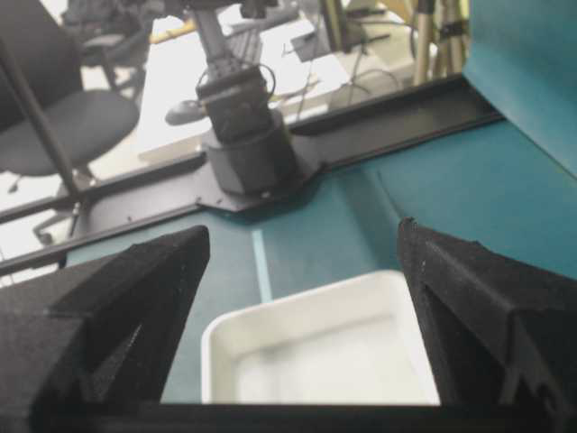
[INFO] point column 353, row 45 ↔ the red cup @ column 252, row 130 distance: not in view
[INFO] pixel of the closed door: no closed door in this image
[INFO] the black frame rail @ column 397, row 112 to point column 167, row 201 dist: 38 centimeters
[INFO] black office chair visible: yes
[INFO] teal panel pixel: column 527, row 63
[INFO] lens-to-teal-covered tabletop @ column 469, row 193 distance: 71 centimeters
